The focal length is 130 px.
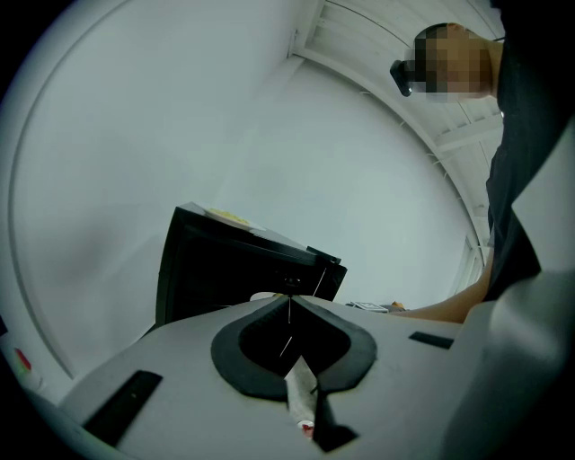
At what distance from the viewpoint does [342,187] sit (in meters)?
1.039

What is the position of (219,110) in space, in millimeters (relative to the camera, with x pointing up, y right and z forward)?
(914, -525, 770)

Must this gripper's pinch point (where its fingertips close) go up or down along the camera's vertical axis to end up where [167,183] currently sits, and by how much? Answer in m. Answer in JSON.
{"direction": "up", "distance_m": 0.321}

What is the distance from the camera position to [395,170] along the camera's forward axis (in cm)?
110.7

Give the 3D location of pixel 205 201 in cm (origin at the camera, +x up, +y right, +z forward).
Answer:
(19.4, -58.3, 85.6)

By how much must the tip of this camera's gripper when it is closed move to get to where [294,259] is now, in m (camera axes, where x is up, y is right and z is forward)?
(-0.016, 0.006, 0.201)

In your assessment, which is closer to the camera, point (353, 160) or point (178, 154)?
point (178, 154)

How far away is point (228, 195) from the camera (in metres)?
0.907

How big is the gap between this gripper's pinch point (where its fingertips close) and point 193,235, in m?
0.175

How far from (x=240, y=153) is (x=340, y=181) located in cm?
81.3

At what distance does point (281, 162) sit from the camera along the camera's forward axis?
95.1cm

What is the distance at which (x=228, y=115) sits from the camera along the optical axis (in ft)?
2.663

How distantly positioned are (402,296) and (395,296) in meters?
0.170

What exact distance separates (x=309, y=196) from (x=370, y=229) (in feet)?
2.097

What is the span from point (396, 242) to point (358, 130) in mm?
1155

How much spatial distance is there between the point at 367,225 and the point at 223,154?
4.284ft

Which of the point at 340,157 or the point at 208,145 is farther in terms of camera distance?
the point at 340,157

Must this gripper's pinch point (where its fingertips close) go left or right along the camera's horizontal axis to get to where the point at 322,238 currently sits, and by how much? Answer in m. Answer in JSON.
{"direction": "right", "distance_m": 0.265}

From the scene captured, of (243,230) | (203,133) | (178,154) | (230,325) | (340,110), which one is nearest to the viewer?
(230,325)

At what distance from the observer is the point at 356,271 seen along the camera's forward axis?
112.0 centimetres

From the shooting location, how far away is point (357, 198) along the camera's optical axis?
1.065 m

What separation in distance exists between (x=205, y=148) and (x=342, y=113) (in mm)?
1220

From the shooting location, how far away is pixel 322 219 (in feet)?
3.401

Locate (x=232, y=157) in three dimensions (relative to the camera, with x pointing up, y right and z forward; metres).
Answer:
(0.522, -0.408, 0.878)

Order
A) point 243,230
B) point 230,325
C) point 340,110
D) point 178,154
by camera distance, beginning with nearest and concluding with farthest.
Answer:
point 230,325
point 243,230
point 178,154
point 340,110

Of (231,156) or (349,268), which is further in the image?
(349,268)

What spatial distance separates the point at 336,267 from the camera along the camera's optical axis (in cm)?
34.4
